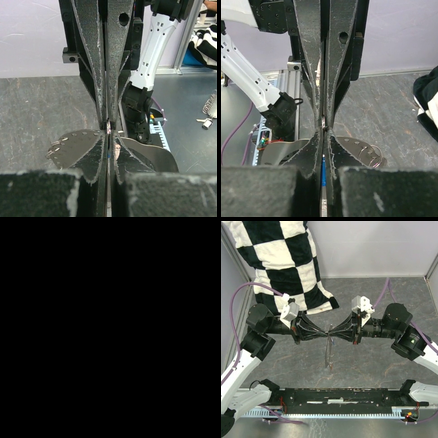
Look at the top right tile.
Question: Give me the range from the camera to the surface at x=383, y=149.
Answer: Looks like 564mm.

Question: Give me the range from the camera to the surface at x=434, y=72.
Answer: Looks like 659mm.

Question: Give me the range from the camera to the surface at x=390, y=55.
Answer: Looks like 804mm.

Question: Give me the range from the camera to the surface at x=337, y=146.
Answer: Looks like 102mm.

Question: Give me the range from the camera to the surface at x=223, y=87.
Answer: Looks like 760mm.

